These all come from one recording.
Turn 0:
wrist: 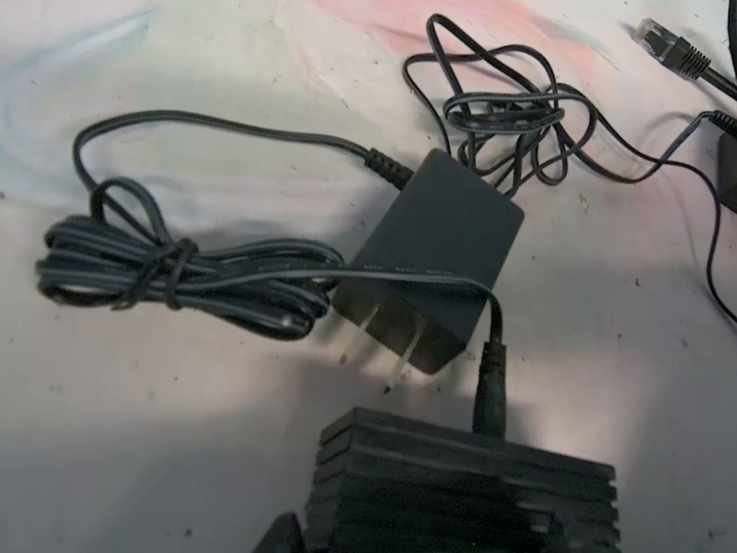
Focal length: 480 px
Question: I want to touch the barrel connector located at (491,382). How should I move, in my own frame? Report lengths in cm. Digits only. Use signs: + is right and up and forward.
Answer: 2.0, 0.3, 3.8

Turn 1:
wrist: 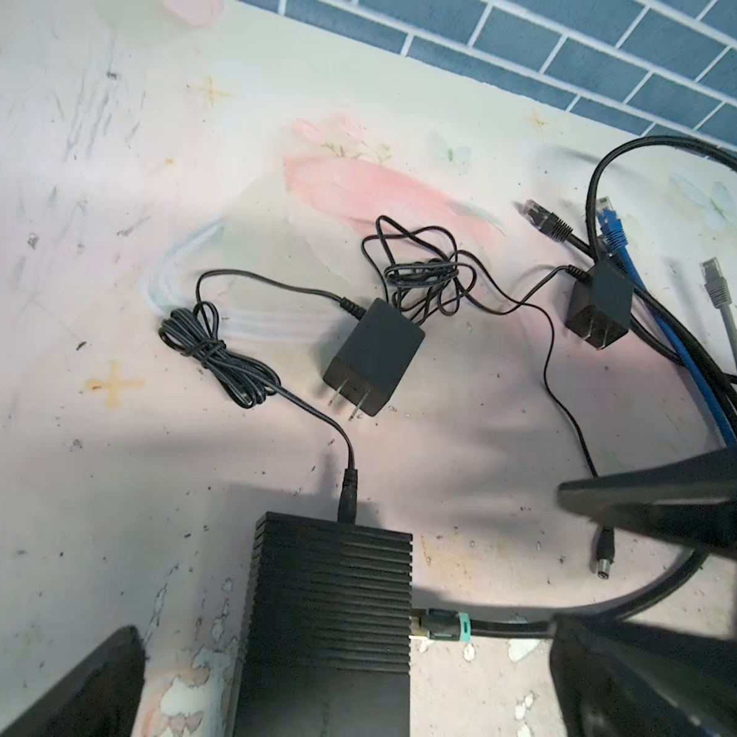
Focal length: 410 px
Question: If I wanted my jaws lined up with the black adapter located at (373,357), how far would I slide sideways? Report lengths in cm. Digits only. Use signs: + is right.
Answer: 1.8

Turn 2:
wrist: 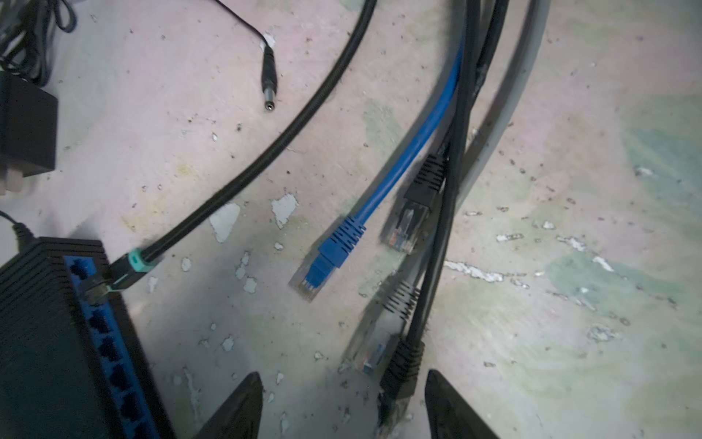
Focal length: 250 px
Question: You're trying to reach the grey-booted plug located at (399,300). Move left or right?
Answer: right

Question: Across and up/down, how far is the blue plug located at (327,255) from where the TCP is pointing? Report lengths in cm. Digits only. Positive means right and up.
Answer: -0.5, 3.1

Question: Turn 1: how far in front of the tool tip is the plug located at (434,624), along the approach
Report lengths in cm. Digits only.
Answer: 5.8

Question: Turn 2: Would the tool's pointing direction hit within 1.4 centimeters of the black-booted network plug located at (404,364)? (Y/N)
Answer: N

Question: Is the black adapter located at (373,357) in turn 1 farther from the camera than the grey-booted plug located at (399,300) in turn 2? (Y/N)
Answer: Y

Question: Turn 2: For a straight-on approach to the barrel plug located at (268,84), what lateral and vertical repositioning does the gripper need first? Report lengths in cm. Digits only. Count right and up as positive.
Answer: -3.8, 9.8

